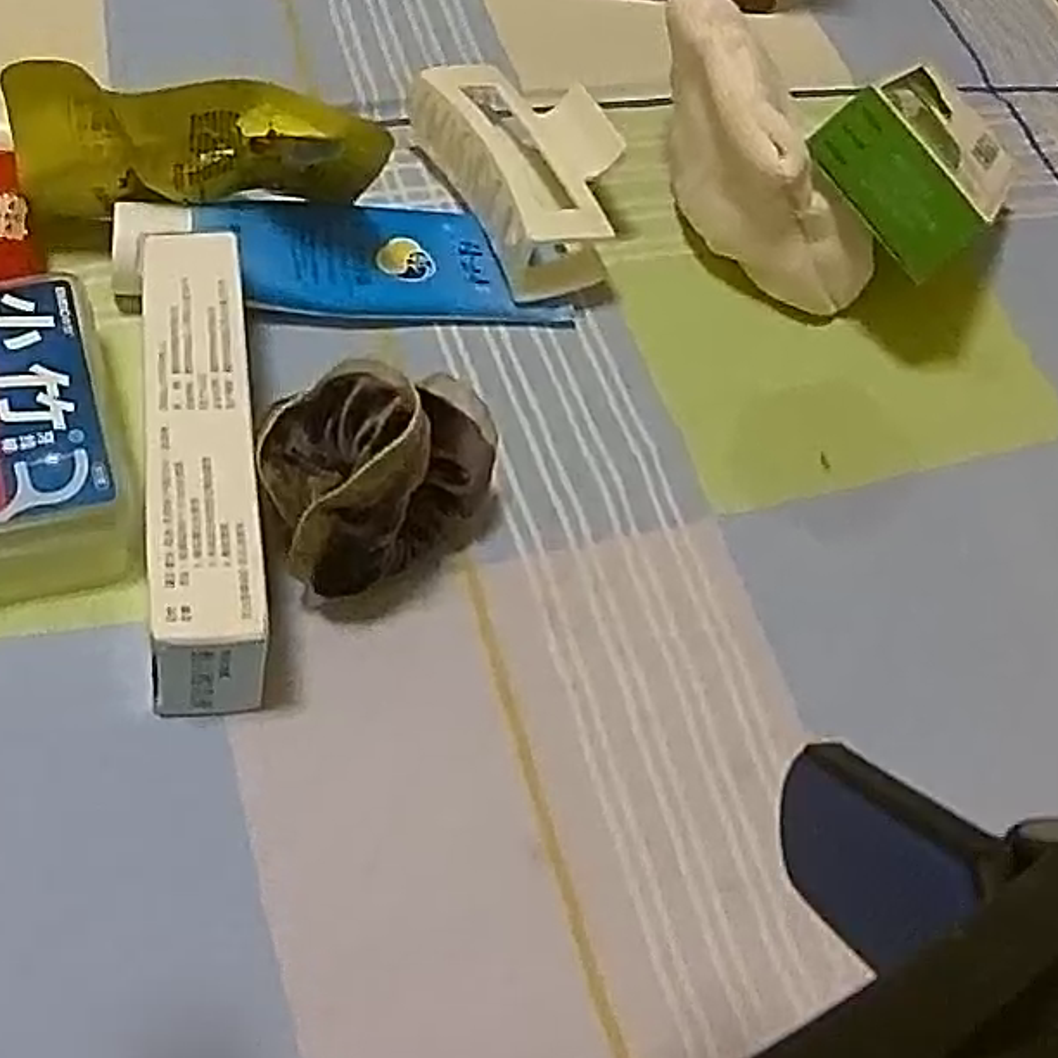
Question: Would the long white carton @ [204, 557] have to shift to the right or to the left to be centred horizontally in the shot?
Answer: Right

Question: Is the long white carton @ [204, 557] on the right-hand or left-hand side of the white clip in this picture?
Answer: Left

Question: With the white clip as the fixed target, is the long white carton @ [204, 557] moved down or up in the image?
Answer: Up

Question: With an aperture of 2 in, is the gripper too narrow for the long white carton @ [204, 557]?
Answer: No

